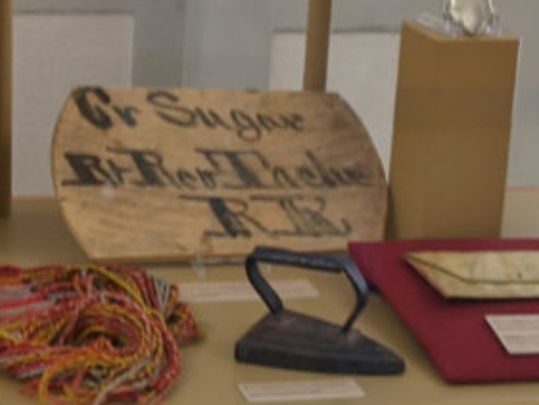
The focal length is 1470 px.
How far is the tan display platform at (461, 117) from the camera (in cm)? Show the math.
Edge pixels: (460, 34), (442, 239)
True size parallel to the image plane: about 16.9 cm
Apparent size = sqrt((460 - 442)^2 + (239 - 34)^2) = 206 px
Depth = focal length * true size / apparent size = 1470 * 16.9 / 206 = 120.6 cm
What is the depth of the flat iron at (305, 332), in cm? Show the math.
Edge pixels: (234, 356), (401, 357)
True size parallel to the image plane: about 11.8 cm
Apparent size = sqrt((401 - 234)^2 + (357 - 356)^2) = 167 px
Depth = focal length * true size / apparent size = 1470 * 11.8 / 167 = 103.9 cm
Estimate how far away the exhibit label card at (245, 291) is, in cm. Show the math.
Edge pixels: (179, 293), (317, 288)
True size parallel to the image plane: about 10.6 cm
Apparent size = sqrt((317 - 179)^2 + (293 - 288)^2) = 138 px
Depth = focal length * true size / apparent size = 1470 * 10.6 / 138 = 112.9 cm
